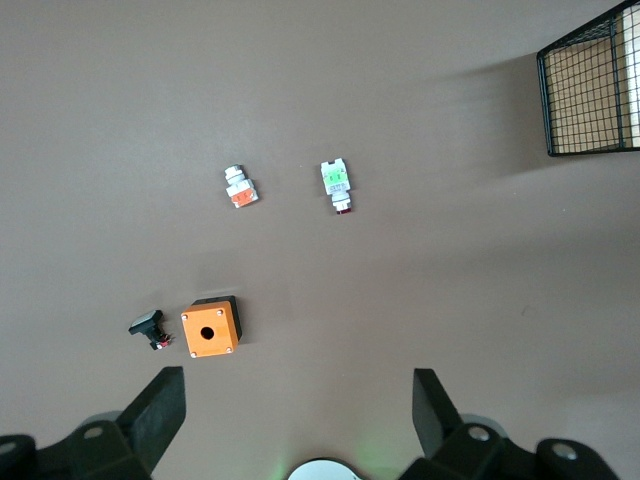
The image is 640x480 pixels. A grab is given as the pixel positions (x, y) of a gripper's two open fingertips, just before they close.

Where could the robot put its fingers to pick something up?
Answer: [[320, 189], [354, 180]]

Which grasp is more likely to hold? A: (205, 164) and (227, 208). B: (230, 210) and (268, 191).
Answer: B

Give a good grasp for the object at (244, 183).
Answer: [[225, 192], [257, 177]]

